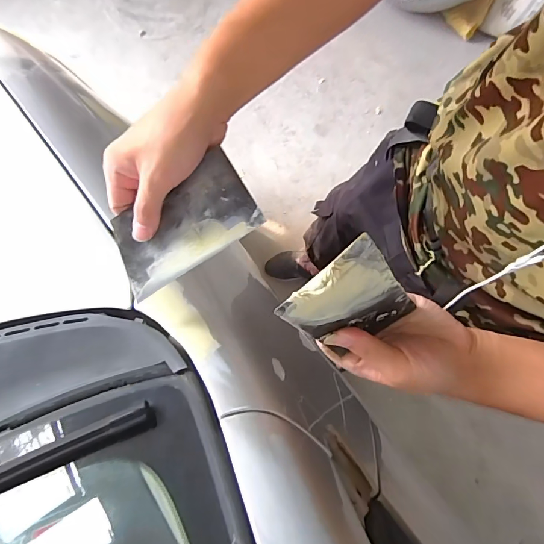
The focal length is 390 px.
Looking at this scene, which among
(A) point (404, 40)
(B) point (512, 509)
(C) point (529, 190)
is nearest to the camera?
(C) point (529, 190)

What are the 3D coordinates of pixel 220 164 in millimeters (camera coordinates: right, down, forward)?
(-43, -90, 319)

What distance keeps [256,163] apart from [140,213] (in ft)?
3.924

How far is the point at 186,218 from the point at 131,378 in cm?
15.6

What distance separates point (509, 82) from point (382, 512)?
1.211ft

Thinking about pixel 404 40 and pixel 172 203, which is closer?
pixel 172 203

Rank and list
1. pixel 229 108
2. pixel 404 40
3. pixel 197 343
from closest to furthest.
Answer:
pixel 229 108 → pixel 197 343 → pixel 404 40

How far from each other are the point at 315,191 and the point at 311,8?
112.9 cm

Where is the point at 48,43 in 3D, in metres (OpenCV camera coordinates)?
(-0.918, -0.941, 1.532)

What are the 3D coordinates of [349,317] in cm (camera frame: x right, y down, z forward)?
(5.8, 3.4, 30.0)

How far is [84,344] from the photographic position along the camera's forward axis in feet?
1.201

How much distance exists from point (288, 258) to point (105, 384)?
1012 mm

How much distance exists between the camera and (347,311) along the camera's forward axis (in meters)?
0.291

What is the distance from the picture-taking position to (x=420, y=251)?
1.600ft

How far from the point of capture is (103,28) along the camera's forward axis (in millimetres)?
1576

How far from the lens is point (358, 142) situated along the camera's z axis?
1.493 meters

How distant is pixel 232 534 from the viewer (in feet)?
0.870

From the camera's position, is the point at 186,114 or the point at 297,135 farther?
the point at 297,135

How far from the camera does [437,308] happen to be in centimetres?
33.3

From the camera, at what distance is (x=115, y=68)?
1571 mm

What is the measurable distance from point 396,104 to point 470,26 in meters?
0.429

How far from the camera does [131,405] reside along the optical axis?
0.341 metres

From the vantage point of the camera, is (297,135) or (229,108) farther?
(297,135)
